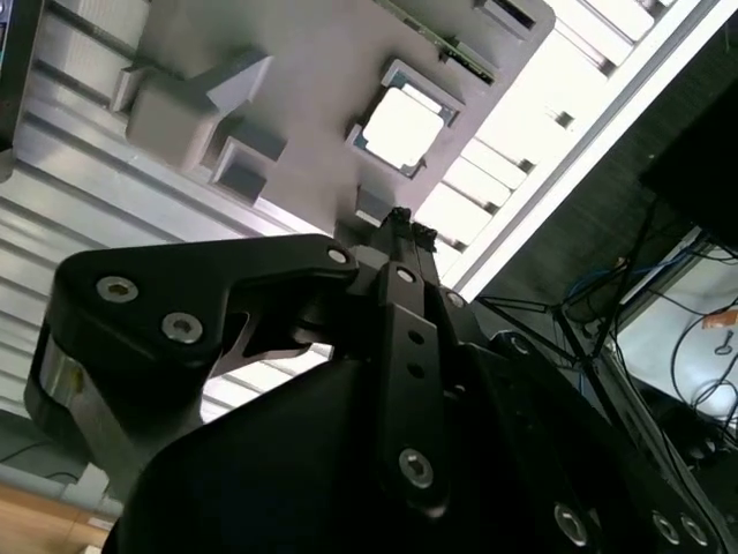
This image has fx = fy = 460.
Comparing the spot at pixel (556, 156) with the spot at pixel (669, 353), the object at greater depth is the spot at pixel (669, 353).
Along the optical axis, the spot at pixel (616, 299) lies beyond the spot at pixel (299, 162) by 82.5 cm.
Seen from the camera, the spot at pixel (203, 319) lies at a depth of 7.6 cm.
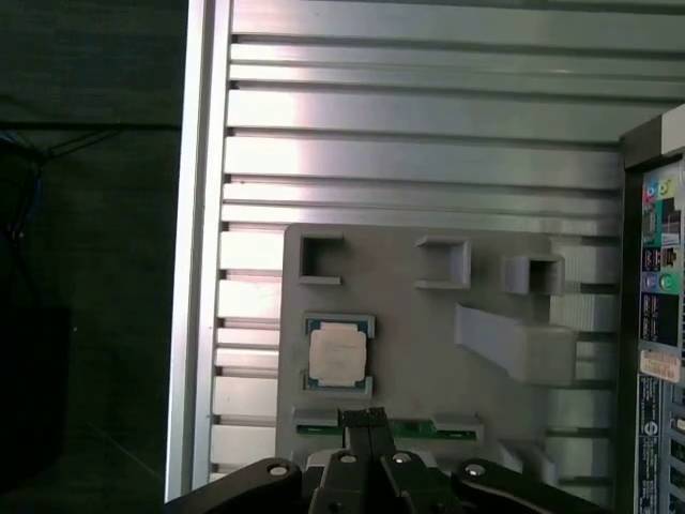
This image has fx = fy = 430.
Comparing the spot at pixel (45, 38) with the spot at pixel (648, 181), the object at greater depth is the spot at pixel (45, 38).
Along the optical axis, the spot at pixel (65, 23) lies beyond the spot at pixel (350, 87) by 88.8 cm.
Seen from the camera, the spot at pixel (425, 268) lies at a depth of 34.4 cm.
